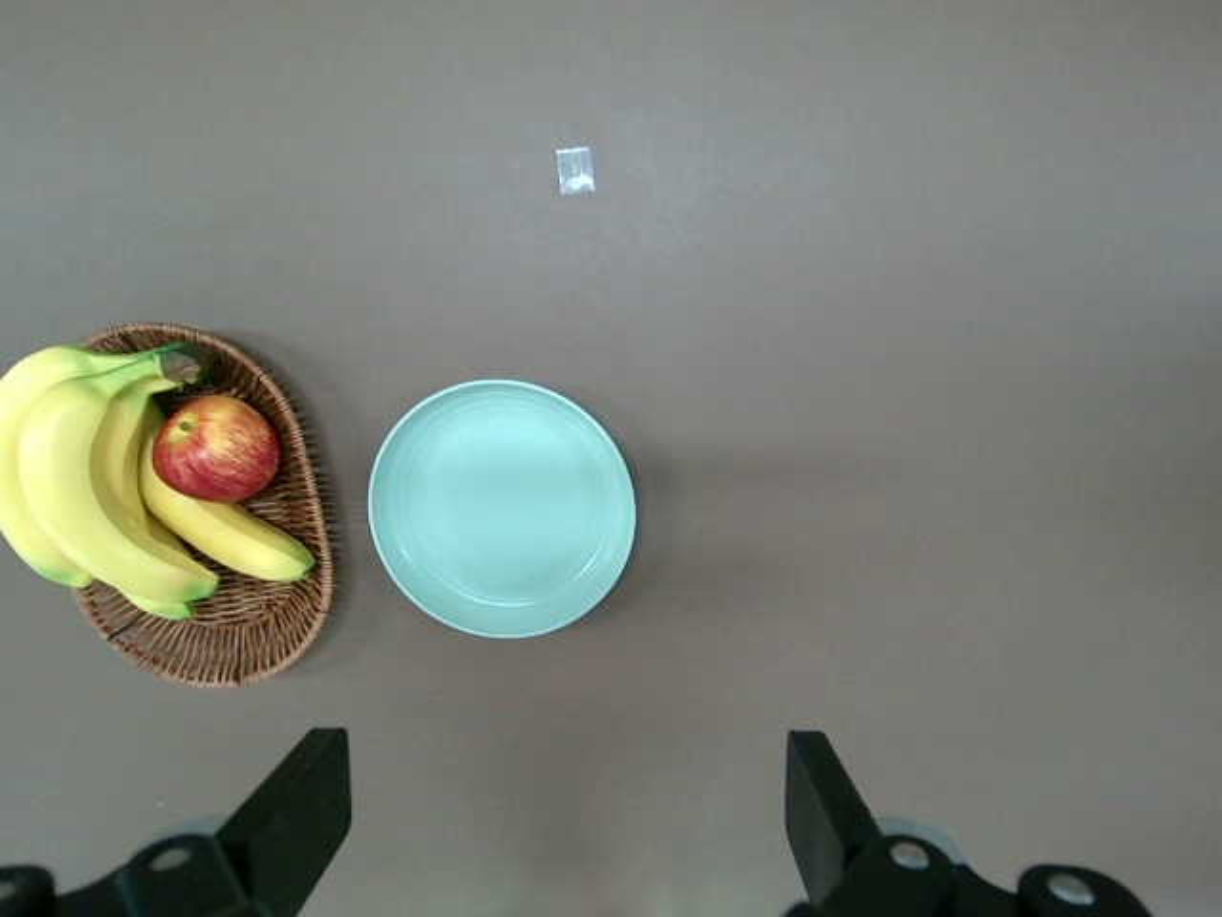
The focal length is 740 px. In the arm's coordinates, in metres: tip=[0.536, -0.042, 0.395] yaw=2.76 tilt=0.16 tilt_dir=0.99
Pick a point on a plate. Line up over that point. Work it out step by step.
Plate: pixel (503, 505)
Going straight down, the gripper lands at: (619, 420)
Offset right in the picture: about -0.090 m
Offset up in the picture: about -0.064 m
Picture right, in the arm's axes = (cos(yaw), sin(yaw)) = (cos(2.76), sin(2.76)) = (-0.928, 0.372)
Picture up, in the arm's axes = (-sin(yaw), cos(yaw)) = (-0.372, -0.928)
Move = offset right * picture right + offset up * picture up = -0.090 * (-0.928, 0.372) + (-0.064) * (-0.372, -0.928) = (0.107, 0.026) m
Target = tip + move = (0.536, -0.042) + (0.107, 0.026) = (0.643, -0.016) m
Length of the move = sqrt(0.107^2 + 0.026^2) = 0.110 m
Lined up before moving (within 0.02 m)? 0.110 >= 0.02, so no
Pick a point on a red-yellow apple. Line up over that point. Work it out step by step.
Red-yellow apple: pixel (218, 447)
Going straight down, the gripper lands at: (619, 420)
Offset right in the picture: about -0.267 m
Offset up in the picture: about -0.003 m
Picture right, in the arm's axes = (cos(yaw), sin(yaw)) = (cos(2.76), sin(2.76)) = (-0.928, 0.372)
Picture up, in the arm's axes = (-sin(yaw), cos(yaw)) = (-0.372, -0.928)
Move = offset right * picture right + offset up * picture up = -0.267 * (-0.928, 0.372) + (-0.003) * (-0.372, -0.928) = (0.249, -0.097) m
Target = tip + move = (0.536, -0.042) + (0.249, -0.097) = (0.785, -0.139) m
Length of the move = sqrt(0.249^2 + (-0.097)^2) = 0.267 m
Lined up before moving (within 0.02 m)? 0.267 >= 0.02, so no
